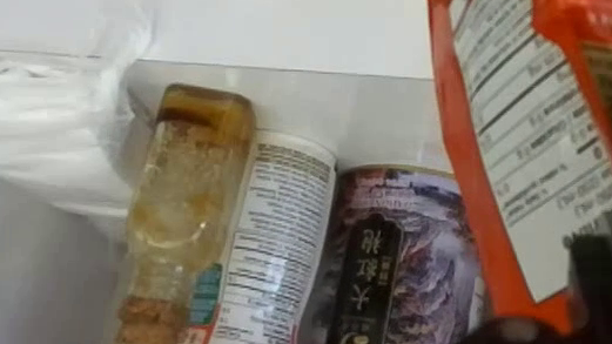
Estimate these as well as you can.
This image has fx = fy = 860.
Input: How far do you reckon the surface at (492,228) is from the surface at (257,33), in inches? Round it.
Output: 9 inches.
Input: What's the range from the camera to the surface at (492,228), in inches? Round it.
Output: 7 inches.
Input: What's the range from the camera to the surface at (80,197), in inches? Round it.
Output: 19 inches.
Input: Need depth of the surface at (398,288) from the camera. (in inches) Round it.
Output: 17 inches.
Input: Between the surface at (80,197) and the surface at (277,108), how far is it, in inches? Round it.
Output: 5 inches.
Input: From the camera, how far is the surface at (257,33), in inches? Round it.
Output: 15 inches.
